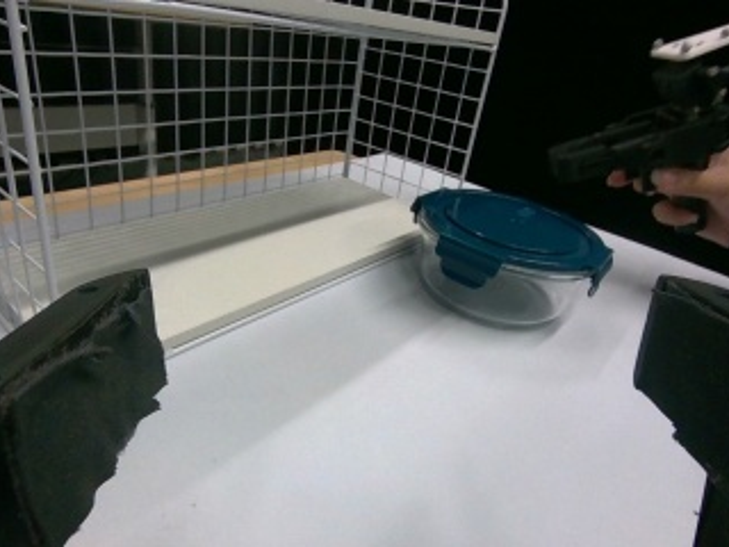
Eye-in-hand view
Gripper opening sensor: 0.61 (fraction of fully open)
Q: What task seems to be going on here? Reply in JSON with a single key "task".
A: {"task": "handling a lidded food container next to a wire rack"}
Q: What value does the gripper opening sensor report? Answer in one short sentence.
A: The gripper opening sensor reads 0.61 of fully open.
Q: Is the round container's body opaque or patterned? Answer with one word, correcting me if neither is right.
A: Transparent
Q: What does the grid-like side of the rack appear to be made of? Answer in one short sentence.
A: It appears to be made of metal wire.
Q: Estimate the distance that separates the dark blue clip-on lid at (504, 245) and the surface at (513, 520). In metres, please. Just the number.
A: 0.188
